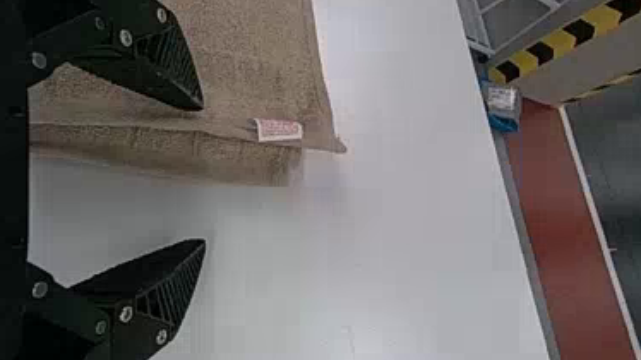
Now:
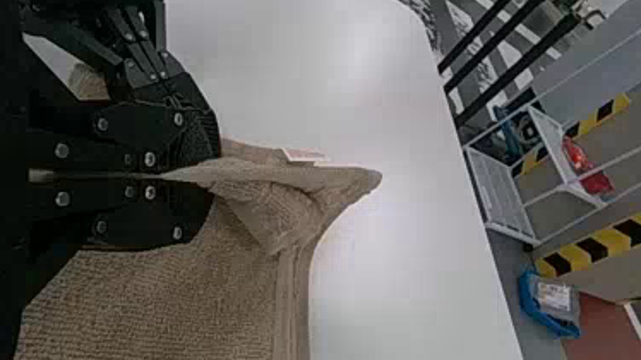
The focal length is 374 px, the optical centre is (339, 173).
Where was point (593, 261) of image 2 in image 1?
[540, 64]
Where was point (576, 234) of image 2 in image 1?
[528, 39]
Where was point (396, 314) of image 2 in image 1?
[370, 10]
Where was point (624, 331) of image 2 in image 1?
[555, 129]
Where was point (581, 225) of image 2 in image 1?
[534, 29]
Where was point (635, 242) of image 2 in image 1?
[578, 41]
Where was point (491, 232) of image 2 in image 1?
hidden
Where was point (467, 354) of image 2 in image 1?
[427, 48]
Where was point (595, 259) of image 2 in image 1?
[541, 63]
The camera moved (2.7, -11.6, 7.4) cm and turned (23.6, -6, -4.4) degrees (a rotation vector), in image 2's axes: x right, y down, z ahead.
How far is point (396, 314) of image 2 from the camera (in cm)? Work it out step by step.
Match in image 1: (370, 10)
Lens distortion: small
With the camera's turn undone = (370, 10) rotated by (-23.6, 6, 4.4) degrees = (412, 176)
Shift in y = 176 - 314 = -138 px
Pixels from centre = 176 - 173 = 3 px
Depth = (focal length * move down - pixels from centre * move ahead) / shift = (374 * (-11.6) - 3 * 7.4) / (-138) = (-4338.4 - 22.2) / (-138) = -4360.6 / (-138) = 31.6 cm
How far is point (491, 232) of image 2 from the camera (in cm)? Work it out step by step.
Match in image 1: hidden, so can't triangulate
Depth by eye: about 201.7 cm
